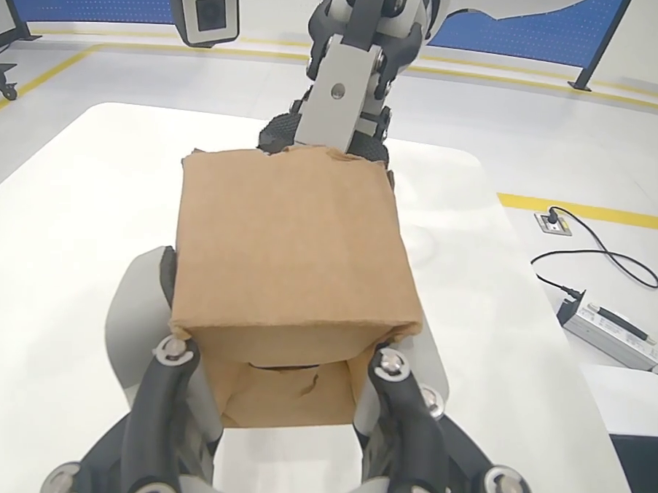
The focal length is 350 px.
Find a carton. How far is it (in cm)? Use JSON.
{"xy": [287, 246], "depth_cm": 10.4}
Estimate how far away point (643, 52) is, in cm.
242.9
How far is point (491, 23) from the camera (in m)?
2.454
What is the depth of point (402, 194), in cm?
43.5
